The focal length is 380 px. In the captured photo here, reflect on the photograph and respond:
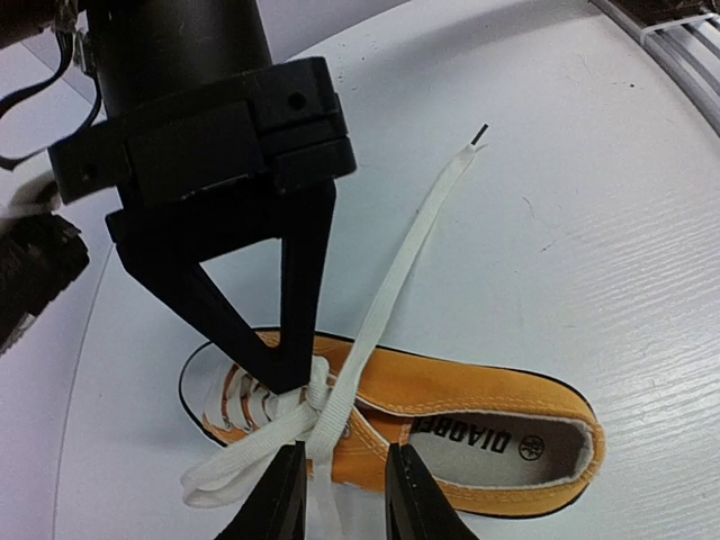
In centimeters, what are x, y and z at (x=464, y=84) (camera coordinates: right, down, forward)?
(9.7, -15.3, 29.5)

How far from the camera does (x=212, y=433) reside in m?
0.20

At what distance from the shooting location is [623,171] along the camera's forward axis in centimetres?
18.9

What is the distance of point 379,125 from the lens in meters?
0.32

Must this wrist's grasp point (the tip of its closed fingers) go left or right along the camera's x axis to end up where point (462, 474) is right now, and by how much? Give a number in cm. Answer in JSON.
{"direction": "right", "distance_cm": 5.0}

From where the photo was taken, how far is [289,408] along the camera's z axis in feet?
0.48

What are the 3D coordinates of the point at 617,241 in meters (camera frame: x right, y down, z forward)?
(0.147, -0.012, 0.176)

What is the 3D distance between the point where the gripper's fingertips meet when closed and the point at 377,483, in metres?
0.06

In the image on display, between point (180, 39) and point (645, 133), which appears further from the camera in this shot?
point (645, 133)

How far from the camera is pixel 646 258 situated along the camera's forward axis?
0.534ft

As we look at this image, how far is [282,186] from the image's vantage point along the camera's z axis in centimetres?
8.2

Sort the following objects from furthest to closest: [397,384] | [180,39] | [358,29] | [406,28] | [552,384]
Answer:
[358,29] → [406,28] → [397,384] → [552,384] → [180,39]

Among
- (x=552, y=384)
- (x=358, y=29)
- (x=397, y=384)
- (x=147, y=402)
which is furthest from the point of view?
(x=358, y=29)

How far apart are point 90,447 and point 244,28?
0.45 metres

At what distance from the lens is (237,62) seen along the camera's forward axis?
89mm

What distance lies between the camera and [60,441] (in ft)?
1.26

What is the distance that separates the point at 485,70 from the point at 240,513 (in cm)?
34.5

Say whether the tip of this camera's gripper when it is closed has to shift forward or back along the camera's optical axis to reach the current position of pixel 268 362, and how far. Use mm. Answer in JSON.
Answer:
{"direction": "forward", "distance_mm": 38}

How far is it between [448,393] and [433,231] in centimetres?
12.4

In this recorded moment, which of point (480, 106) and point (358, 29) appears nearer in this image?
point (480, 106)

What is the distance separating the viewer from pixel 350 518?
17.8cm

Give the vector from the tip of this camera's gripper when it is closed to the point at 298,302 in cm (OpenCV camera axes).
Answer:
(-1.7, -3.9, 3.2)

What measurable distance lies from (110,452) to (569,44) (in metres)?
0.58

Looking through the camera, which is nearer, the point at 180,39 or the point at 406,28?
the point at 180,39

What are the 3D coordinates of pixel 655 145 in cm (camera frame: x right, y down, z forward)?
(19.5, -7.5, 18.3)

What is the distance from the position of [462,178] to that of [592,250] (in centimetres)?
10.2

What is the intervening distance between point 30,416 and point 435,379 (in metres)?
0.55
